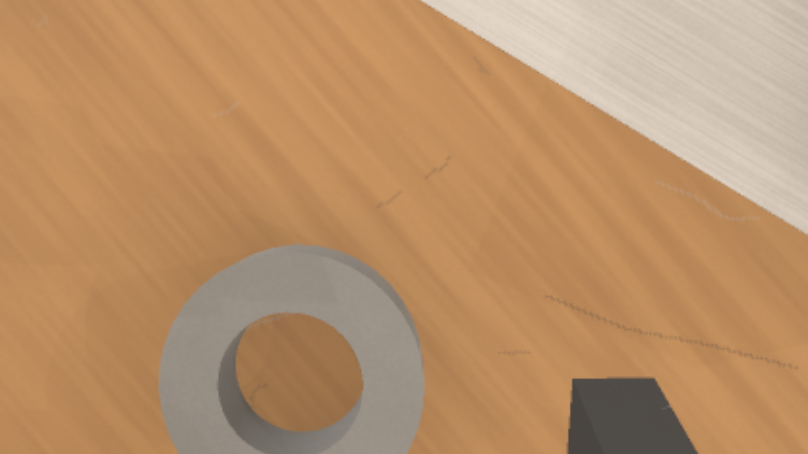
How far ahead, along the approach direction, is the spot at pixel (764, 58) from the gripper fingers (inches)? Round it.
3 inches.

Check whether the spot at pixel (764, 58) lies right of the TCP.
Yes

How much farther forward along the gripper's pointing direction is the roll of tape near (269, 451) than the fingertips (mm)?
I'd say 42 millimetres.

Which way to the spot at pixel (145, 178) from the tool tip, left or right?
Left!

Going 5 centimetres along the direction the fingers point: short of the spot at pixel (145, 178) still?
Yes

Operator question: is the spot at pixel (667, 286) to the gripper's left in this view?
No

